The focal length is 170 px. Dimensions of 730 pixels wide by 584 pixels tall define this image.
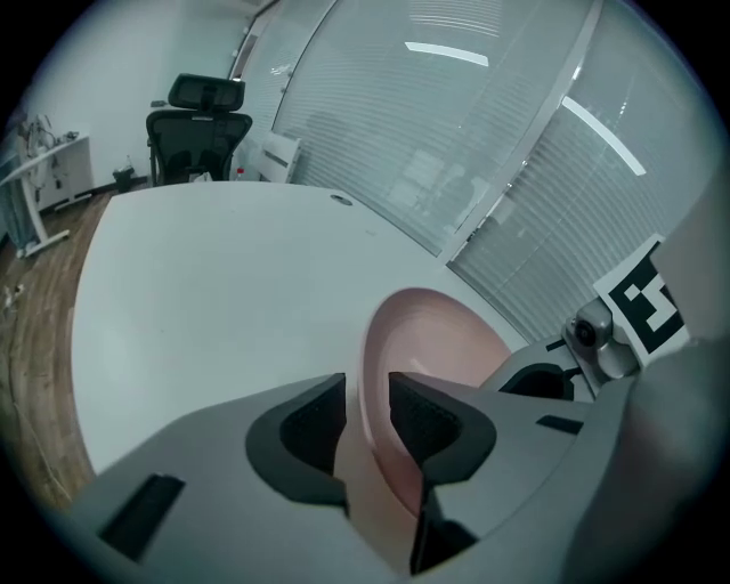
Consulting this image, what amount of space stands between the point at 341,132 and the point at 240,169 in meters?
0.518

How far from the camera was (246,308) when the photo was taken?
12.8 cm

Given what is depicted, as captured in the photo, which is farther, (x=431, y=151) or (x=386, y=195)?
(x=386, y=195)

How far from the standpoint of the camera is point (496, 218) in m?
0.338

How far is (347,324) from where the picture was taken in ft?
0.545

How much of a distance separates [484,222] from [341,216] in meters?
0.343

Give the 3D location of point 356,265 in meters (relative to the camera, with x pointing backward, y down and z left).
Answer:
(-0.248, -0.036, 0.015)

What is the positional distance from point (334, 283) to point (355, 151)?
53.7 cm

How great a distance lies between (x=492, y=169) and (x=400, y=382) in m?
0.488

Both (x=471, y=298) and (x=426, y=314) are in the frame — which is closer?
(x=426, y=314)

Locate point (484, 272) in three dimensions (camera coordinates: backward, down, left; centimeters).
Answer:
(-39.5, -4.7, -30.4)

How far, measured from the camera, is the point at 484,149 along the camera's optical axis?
0.972ft

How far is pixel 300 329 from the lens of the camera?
0.140m

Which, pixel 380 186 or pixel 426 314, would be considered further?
pixel 380 186

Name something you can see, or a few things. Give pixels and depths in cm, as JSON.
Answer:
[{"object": "plate", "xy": [439, 341], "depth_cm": 18.0}]

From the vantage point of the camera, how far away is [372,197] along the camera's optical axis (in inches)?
20.07

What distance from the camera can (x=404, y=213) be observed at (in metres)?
0.471

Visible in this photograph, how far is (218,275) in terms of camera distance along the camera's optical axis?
13.4cm
